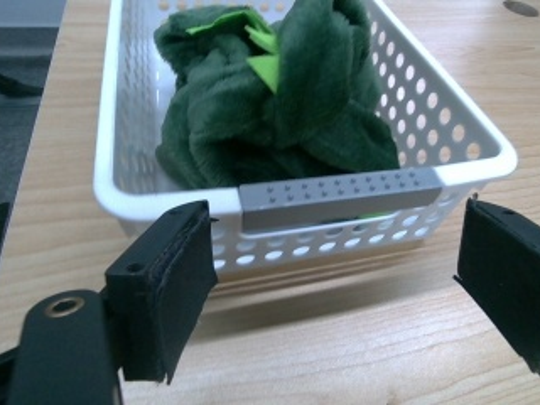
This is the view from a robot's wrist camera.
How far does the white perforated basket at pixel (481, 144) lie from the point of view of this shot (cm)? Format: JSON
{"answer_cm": 16.9}
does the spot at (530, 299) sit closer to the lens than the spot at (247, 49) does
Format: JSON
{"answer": true}
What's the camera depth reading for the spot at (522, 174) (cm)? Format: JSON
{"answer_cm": 25.7}
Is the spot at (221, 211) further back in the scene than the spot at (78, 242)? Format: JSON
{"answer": false}
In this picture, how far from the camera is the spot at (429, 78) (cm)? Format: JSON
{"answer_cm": 20.0}
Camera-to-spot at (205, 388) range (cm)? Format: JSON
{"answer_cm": 15.8}
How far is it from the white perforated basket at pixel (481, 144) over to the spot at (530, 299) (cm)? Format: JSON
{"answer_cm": 12.0}
